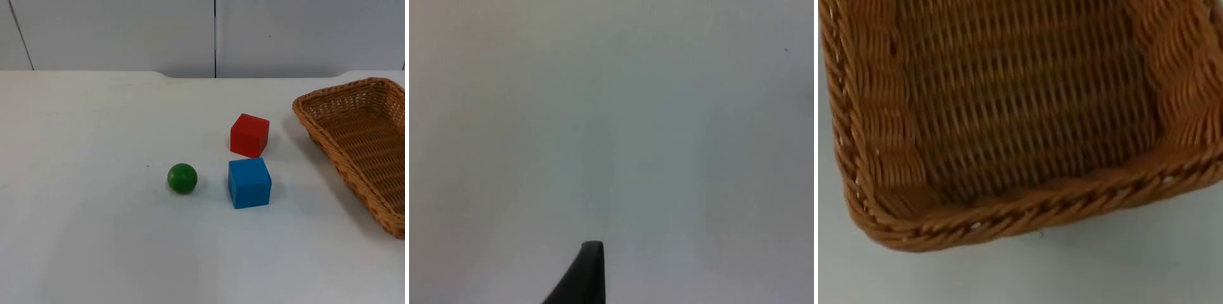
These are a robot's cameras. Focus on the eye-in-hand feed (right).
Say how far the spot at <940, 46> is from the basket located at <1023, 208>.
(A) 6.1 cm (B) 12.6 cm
(B) 12.6 cm
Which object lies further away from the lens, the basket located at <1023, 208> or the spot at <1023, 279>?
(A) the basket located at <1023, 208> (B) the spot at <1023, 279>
(B) the spot at <1023, 279>
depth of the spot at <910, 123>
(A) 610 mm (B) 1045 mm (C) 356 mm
(C) 356 mm
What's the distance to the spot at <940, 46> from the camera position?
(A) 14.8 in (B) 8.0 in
(A) 14.8 in
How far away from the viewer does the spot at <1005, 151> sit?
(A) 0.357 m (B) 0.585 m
(A) 0.357 m
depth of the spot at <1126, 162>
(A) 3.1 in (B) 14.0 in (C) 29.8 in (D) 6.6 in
(B) 14.0 in
